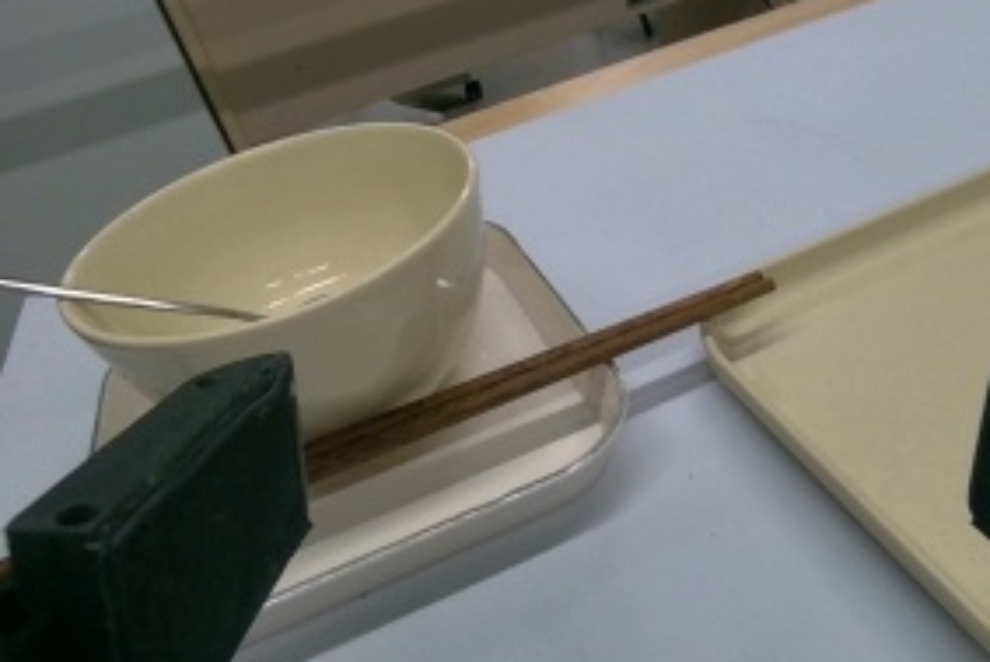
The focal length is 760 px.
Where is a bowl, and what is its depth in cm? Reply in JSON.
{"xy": [316, 232], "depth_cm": 27.1}
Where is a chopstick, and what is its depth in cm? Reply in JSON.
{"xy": [358, 443], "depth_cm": 20.4}
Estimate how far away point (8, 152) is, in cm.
116.9
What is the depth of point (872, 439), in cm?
19.5
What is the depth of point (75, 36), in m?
1.133
